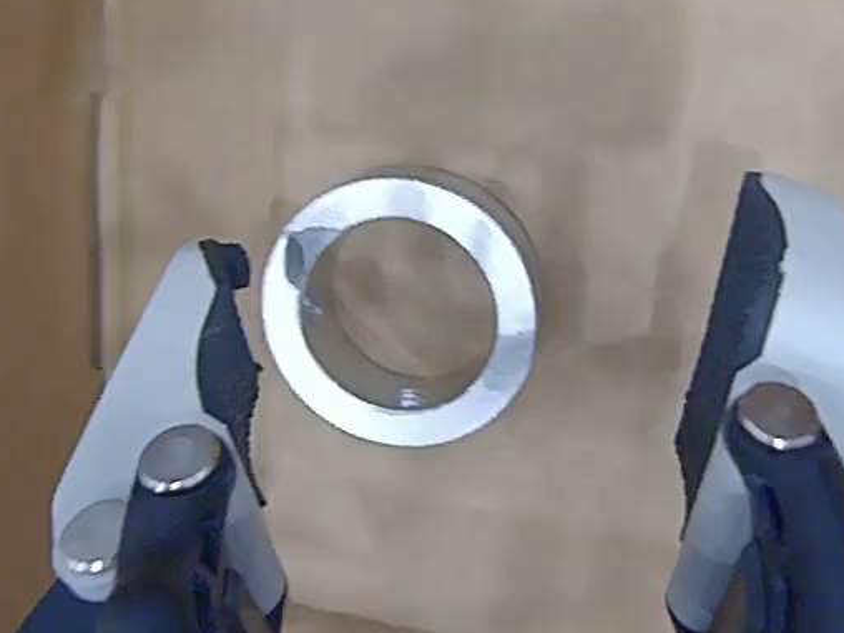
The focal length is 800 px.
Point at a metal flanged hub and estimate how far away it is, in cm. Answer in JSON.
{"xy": [364, 399], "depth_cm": 14.6}
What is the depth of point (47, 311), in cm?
14.6
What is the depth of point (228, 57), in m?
0.148
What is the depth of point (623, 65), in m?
0.140
